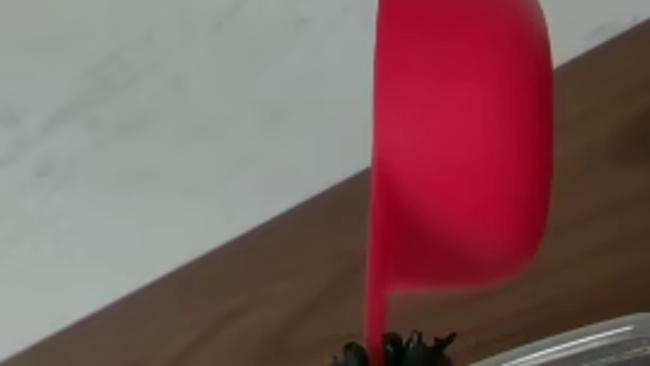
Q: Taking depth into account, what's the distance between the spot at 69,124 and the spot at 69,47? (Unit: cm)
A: That's roughly 5.7 cm.
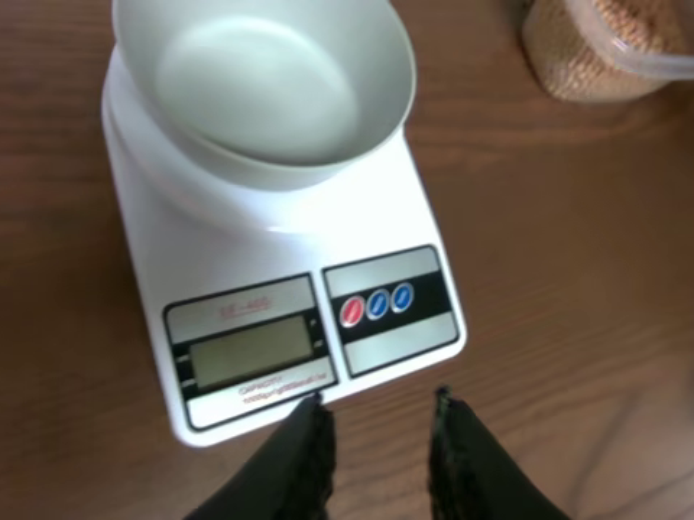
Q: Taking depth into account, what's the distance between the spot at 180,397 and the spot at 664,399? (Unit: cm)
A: That's roughly 31.6 cm.
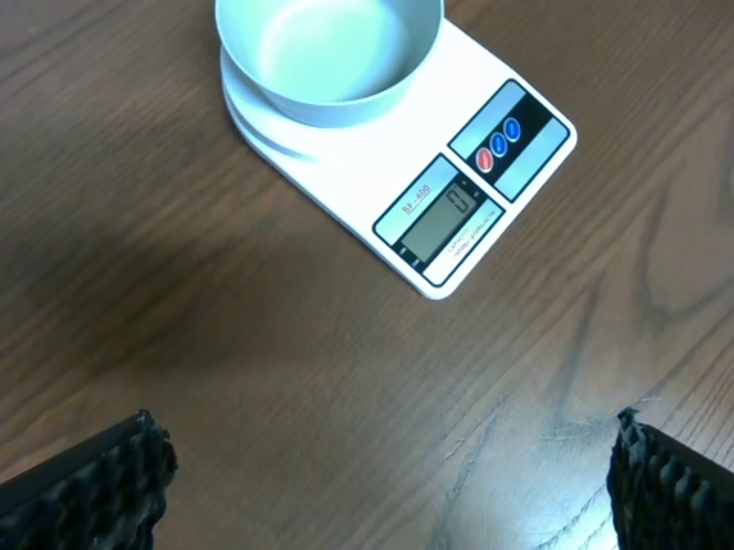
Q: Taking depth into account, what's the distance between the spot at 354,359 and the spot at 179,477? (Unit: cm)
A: That's roughly 11.8 cm.
